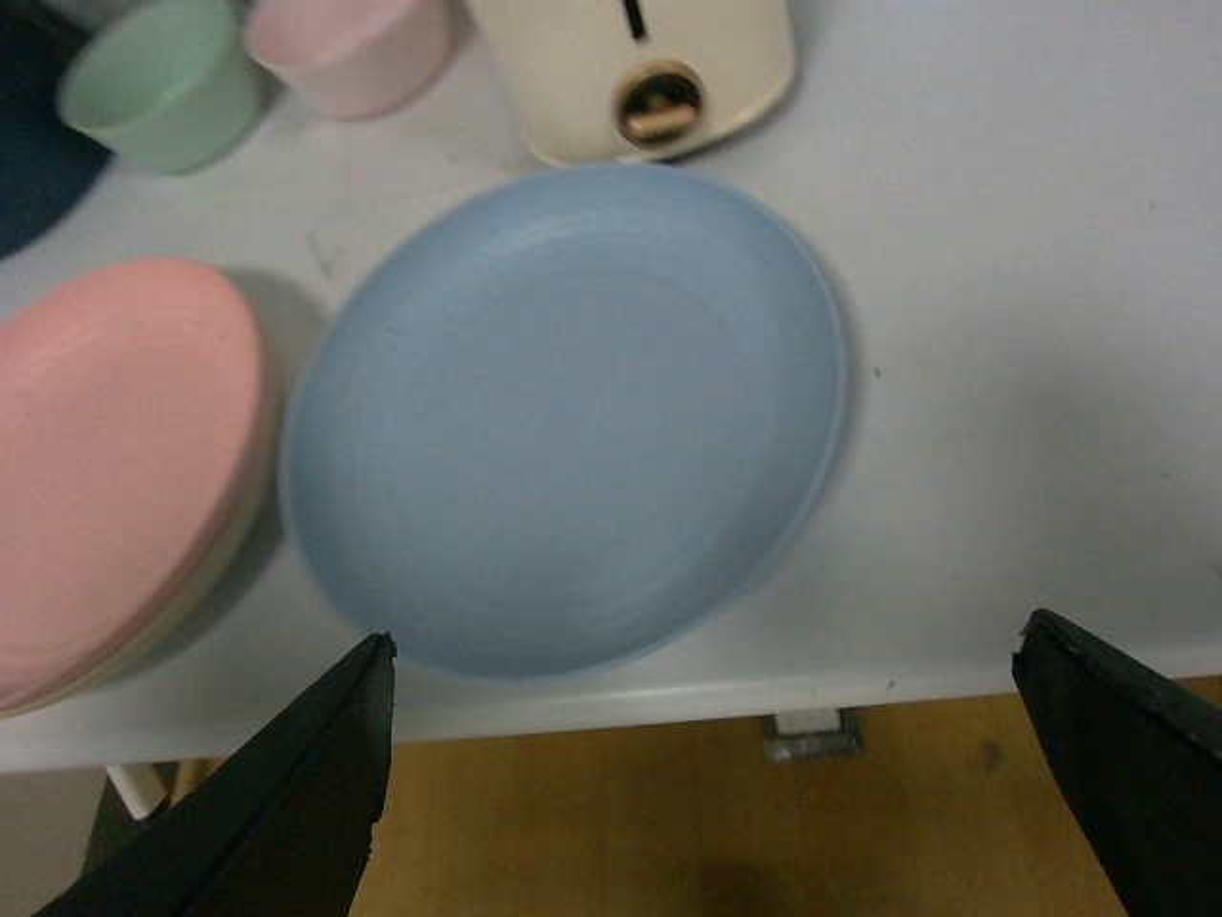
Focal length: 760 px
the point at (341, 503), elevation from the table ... 1.5 centimetres
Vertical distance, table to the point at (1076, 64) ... 0.0 centimetres
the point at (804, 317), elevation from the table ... 1.6 centimetres
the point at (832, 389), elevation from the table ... 2.0 centimetres
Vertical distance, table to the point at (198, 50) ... 2.6 centimetres
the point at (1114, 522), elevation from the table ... 0.0 centimetres
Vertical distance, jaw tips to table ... 15.9 centimetres
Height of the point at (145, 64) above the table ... 3.1 centimetres
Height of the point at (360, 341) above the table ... 1.7 centimetres
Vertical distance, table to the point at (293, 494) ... 2.9 centimetres
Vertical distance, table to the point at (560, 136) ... 3.6 centimetres
